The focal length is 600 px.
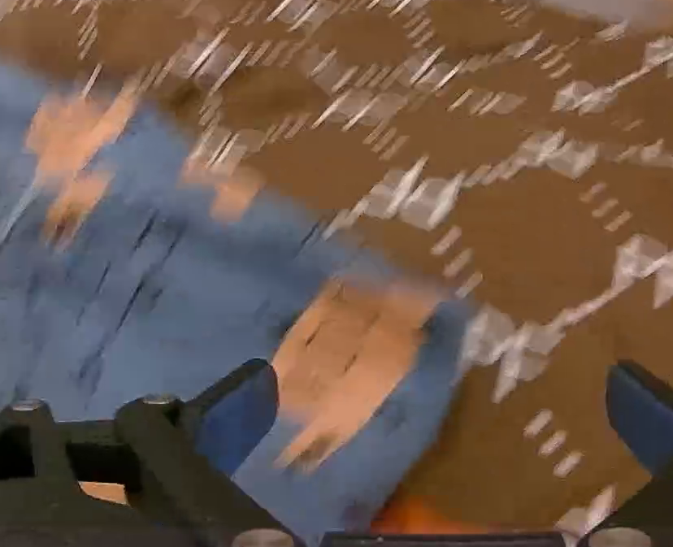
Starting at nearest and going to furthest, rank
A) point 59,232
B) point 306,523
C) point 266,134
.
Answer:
1. point 306,523
2. point 59,232
3. point 266,134

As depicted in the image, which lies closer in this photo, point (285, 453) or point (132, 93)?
point (285, 453)

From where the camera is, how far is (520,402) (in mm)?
192

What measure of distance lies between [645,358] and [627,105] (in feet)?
0.630

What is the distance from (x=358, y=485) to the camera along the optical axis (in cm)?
16.4

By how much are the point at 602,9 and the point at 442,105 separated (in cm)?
20.7

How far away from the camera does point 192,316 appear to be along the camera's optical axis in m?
0.204

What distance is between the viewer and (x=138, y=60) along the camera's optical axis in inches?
11.72

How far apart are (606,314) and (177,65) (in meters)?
0.240

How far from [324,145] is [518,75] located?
15.5 centimetres

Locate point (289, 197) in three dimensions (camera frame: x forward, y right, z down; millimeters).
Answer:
(237, -19, -29)

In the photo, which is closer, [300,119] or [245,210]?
[245,210]

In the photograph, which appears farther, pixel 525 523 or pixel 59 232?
pixel 59 232

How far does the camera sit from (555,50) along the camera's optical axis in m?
0.357

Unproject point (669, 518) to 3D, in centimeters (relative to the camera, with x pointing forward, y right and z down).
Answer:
(5.7, 3.6, 2.9)

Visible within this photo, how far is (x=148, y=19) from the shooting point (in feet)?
1.014

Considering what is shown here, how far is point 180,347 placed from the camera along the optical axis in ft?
0.649

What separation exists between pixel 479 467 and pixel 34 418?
136mm

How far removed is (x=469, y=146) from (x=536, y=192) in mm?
39

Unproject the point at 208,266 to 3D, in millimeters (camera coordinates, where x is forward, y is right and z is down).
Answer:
(215, -46, -2)

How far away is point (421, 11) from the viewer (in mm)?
377

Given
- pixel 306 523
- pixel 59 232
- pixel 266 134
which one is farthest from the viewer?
pixel 266 134

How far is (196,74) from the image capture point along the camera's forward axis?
30.0cm
